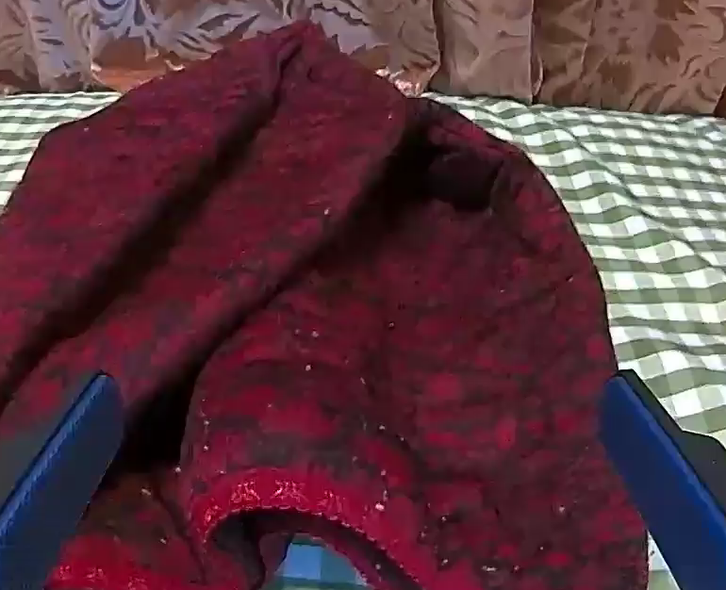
Is the spot at pixel (x=331, y=231) nearer the camera than the spot at pixel (x=90, y=36), or is it the reverse?
Answer: the spot at pixel (x=331, y=231)
which of the spot at pixel (x=232, y=472) and the spot at pixel (x=449, y=505) does the camera see from farther away
Answer: the spot at pixel (x=449, y=505)
Find the distance between the spot at pixel (x=305, y=425) and the spot at pixel (x=579, y=565). No need to be exact.
Answer: 11 cm
Which is closer to the camera if you compare the spot at pixel (x=342, y=298) and the spot at pixel (x=579, y=565)?
Answer: the spot at pixel (x=579, y=565)
How far is the spot at pixel (x=305, y=425) from where the picture was taken? No need to be exact.
Answer: 17 cm
